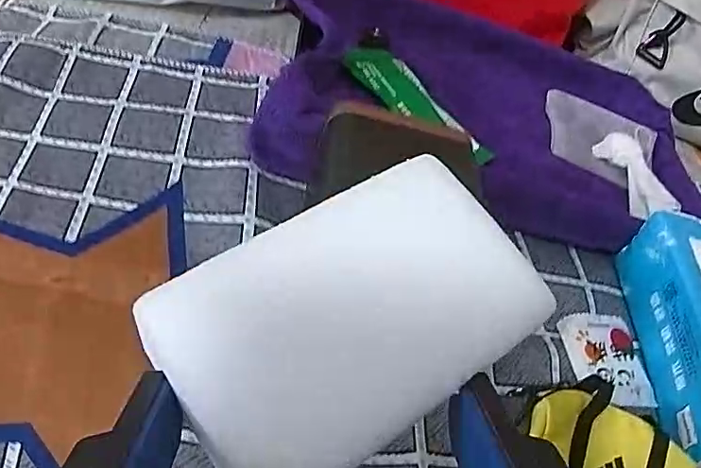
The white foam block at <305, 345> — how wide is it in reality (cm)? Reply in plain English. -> 4.8 cm or so.
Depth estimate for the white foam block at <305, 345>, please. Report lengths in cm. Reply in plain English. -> It's roughly 10.9 cm from the lens.
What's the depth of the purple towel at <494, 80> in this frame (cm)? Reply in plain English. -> Roughly 46.0 cm from the viewpoint.
